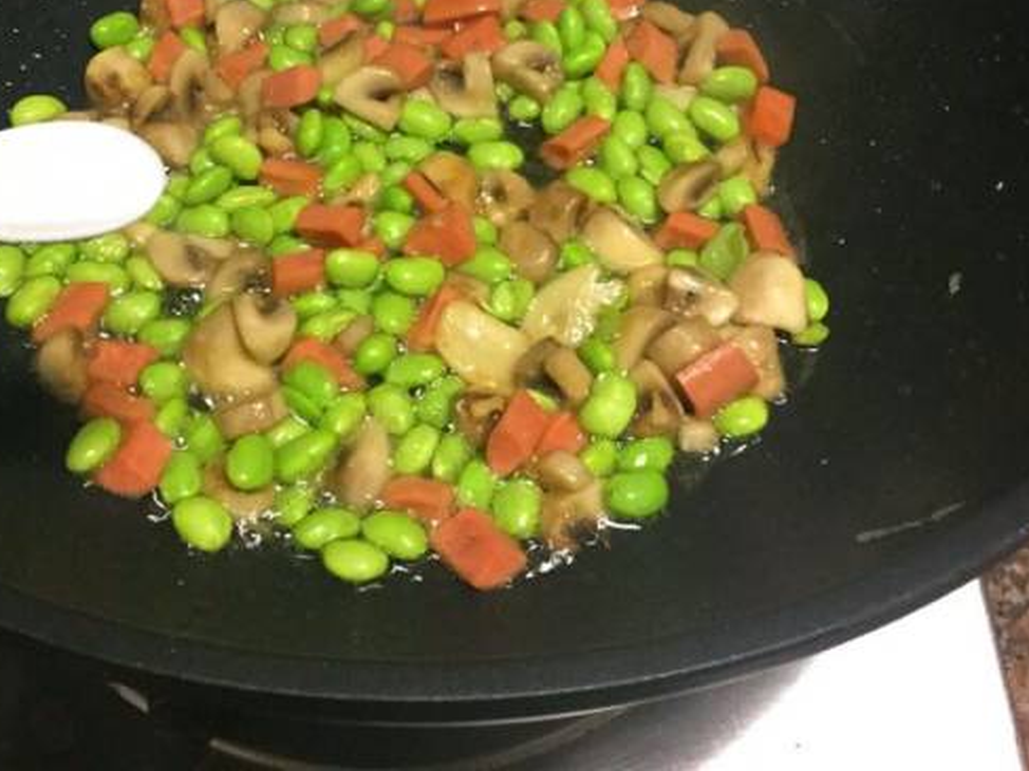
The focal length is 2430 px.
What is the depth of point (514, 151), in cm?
53.7
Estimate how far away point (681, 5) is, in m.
0.565
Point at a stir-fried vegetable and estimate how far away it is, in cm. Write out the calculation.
Pixel: (421, 265)
Endpoints: (9, 309), (782, 227)
Size in pixels = sqrt((782 - 9)**2 + (309 - 227)**2) = 777 px
Real size ~ 16.5 cm
Distance = focal length * real size / size in pixels = 2430 * 16.5 / 777 = 51.6 cm
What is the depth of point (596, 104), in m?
0.544
